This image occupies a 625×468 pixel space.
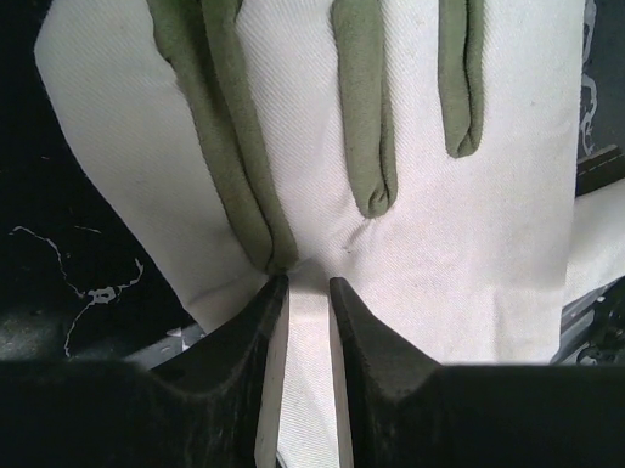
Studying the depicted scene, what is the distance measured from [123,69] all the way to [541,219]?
142 millimetres

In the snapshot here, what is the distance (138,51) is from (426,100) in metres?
0.072

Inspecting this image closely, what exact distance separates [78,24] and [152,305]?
76 mm

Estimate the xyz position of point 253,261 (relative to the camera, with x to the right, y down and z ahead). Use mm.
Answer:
(-16, 8, 131)

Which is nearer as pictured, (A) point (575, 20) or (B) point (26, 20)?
(B) point (26, 20)

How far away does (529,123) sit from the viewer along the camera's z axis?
0.144 m

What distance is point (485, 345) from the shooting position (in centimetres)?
19.4

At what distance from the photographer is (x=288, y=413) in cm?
15.9

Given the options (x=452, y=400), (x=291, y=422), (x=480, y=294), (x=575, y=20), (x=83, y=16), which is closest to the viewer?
(x=452, y=400)

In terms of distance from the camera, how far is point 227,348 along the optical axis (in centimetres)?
8.8

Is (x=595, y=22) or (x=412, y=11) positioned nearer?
(x=412, y=11)

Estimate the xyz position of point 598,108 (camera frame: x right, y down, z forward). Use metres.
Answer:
(0.134, -0.059, 0.221)

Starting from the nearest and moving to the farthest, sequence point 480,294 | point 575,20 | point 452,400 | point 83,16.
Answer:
point 452,400, point 83,16, point 575,20, point 480,294

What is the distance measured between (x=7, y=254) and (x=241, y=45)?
0.072m

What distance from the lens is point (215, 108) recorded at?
106mm

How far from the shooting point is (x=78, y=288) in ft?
0.398

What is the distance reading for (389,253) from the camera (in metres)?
0.151

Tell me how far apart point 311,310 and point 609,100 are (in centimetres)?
18.2

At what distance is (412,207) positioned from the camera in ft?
0.476

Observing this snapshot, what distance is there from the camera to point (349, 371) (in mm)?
82

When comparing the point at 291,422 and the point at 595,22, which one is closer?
the point at 291,422

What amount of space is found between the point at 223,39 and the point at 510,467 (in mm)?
91

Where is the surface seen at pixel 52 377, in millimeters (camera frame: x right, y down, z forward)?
(-19, 10, 34)
